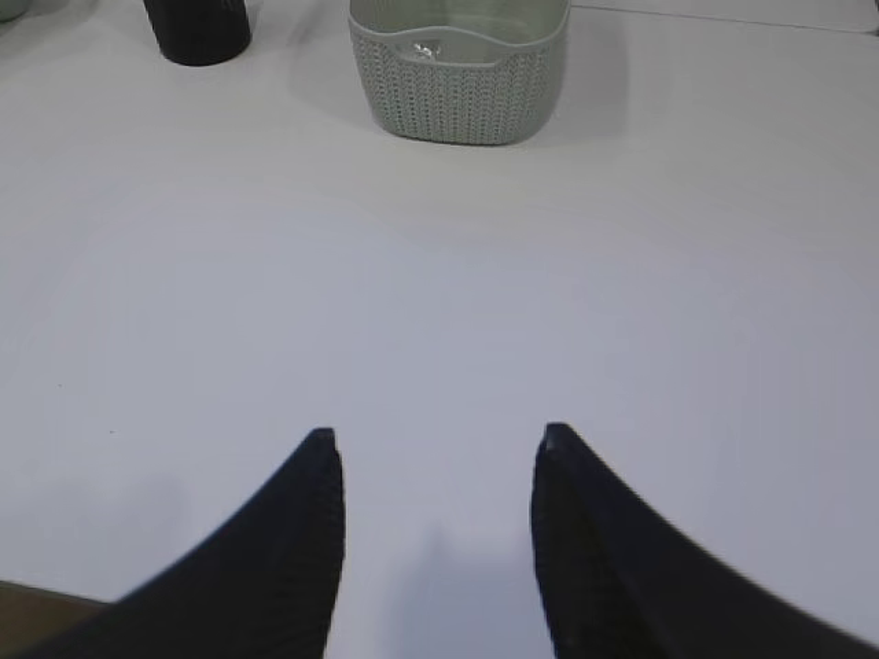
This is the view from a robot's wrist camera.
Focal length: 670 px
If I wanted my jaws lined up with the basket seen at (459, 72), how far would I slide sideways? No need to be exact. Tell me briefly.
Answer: Close to 2 cm right.
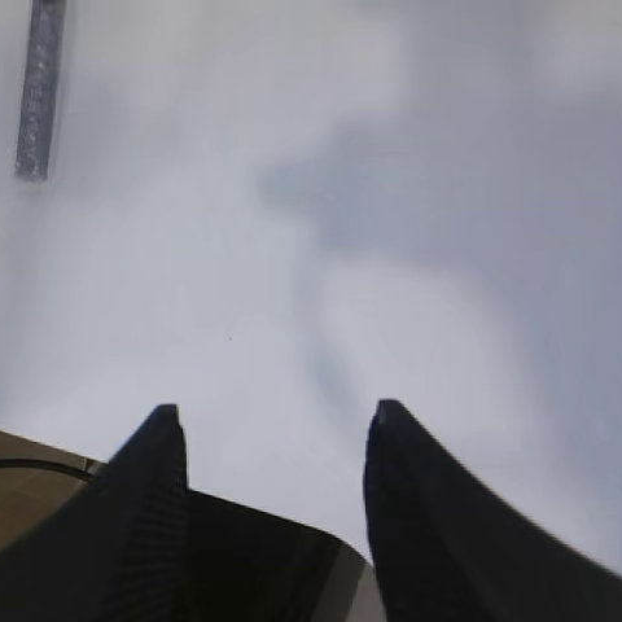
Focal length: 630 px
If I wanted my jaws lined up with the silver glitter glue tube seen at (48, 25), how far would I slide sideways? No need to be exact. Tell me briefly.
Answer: Close to 12 cm left.
